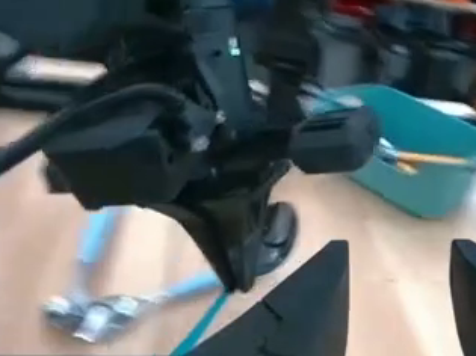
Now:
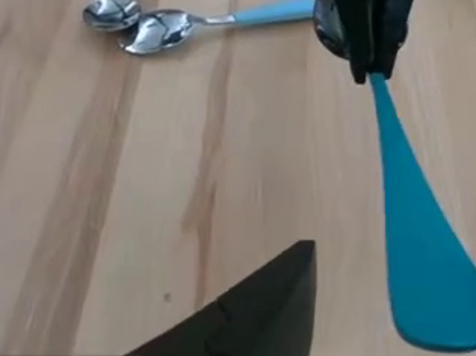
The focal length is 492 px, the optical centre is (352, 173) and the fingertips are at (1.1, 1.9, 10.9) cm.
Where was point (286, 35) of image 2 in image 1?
[204, 301]
